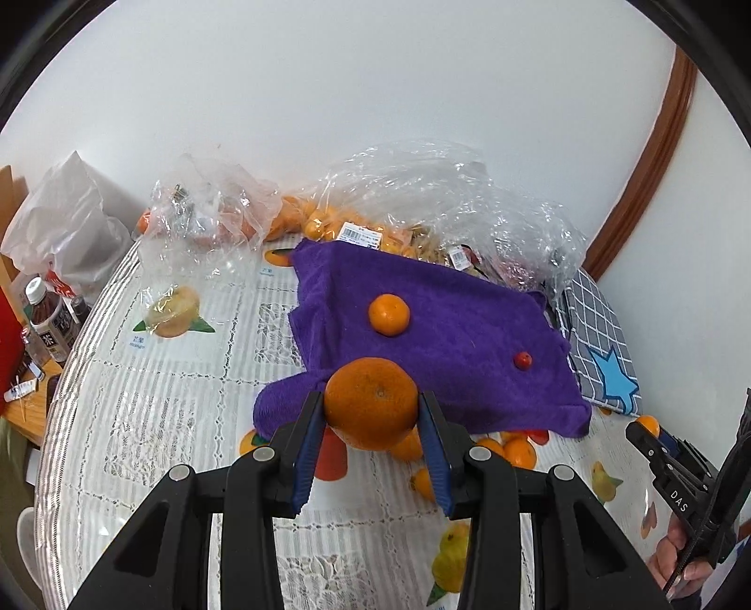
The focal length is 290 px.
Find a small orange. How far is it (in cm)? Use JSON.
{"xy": [387, 312], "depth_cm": 28.4}
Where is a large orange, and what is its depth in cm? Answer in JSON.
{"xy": [369, 397], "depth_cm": 11.1}
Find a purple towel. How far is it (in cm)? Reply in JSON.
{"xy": [463, 339], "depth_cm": 34.0}
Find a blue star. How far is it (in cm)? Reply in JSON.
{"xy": [616, 384], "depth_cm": 36.2}
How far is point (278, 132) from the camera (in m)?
0.352
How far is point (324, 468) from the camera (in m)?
0.197
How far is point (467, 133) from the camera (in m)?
0.390
